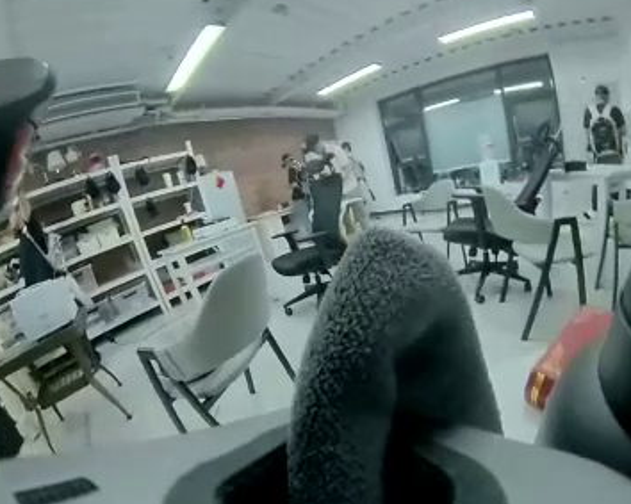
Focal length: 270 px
- I need to know which of point [300, 113] and point [120, 170] is farther from the camera.
- Point [300, 113].
- Is point [491, 193] at less than 2 ft from the camera? Yes or no?
- No.
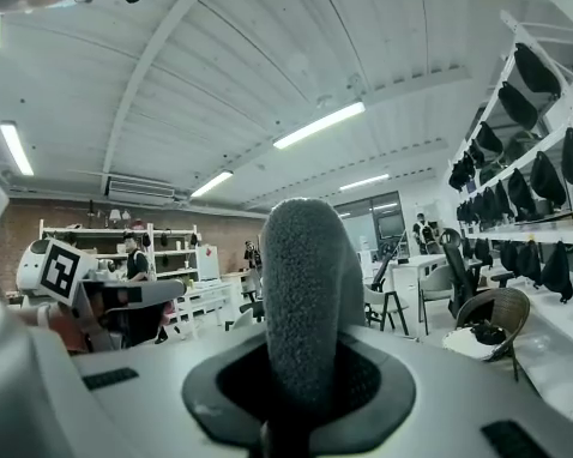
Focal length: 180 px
- I need to know which of point [200, 289] and point [235, 199] is farther from the camera.
- Point [235, 199].
- Is point [384, 85] at less than 3.3 ft from the camera? Yes or no?
- No.
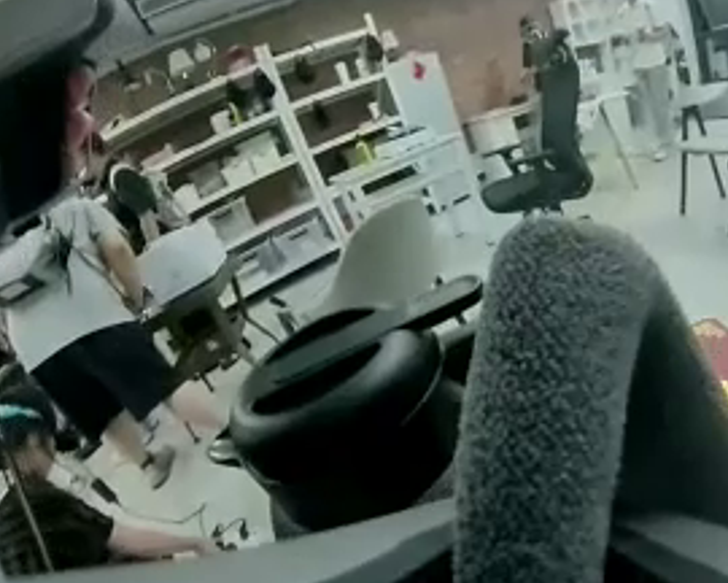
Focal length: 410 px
- I need to know which of point [602, 430] and point [465, 52] is farther from the camera.
- Point [465, 52].
- Is point [319, 133] at less than 8.1 ft from the camera? Yes or no?
- No.
